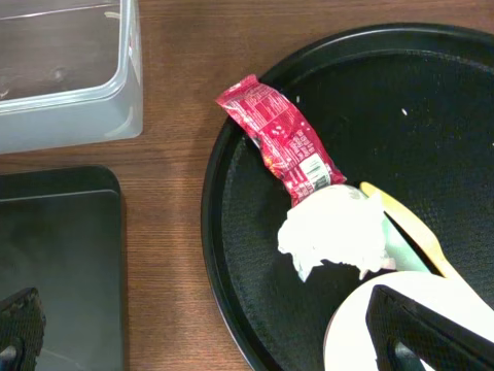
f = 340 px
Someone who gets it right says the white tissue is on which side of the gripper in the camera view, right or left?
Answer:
Right
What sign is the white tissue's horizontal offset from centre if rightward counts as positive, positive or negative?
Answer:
Positive
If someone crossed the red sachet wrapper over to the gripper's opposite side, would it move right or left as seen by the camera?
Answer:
Left
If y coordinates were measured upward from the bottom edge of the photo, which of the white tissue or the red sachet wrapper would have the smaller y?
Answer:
The white tissue
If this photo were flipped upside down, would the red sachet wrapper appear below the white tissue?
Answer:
Yes
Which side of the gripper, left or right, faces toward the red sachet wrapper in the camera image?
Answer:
Right
